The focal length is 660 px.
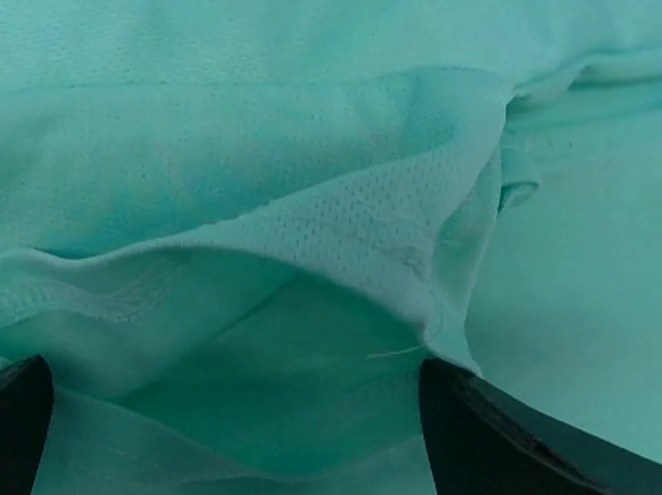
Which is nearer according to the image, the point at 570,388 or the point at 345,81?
the point at 345,81

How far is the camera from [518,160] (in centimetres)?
16.5

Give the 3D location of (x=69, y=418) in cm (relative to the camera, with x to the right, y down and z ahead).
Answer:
(-5.8, 3.8, 13.9)

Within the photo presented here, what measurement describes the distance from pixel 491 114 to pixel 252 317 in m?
0.07

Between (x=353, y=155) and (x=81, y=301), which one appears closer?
(x=81, y=301)

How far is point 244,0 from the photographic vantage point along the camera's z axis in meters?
0.15

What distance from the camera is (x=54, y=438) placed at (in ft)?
0.46

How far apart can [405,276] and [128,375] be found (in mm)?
63

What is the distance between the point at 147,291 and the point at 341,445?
0.202 feet

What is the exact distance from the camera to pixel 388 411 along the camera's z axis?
0.517 feet

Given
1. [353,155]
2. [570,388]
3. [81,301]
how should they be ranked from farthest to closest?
[570,388] > [353,155] > [81,301]

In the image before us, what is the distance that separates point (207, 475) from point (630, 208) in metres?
0.13

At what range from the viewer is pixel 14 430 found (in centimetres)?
11.9

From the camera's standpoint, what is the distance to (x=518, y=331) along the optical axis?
0.17 m

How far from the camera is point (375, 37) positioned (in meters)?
0.16

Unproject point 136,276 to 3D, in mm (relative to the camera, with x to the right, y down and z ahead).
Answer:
(-39, 6, 130)

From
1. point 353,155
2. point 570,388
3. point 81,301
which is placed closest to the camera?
point 81,301

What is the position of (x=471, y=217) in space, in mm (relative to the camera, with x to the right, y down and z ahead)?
(30, -6, 151)

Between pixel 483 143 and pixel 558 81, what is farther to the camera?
pixel 558 81

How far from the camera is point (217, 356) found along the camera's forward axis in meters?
0.14

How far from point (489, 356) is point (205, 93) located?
0.316 feet

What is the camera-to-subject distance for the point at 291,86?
6.01 inches

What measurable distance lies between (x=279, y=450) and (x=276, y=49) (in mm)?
93
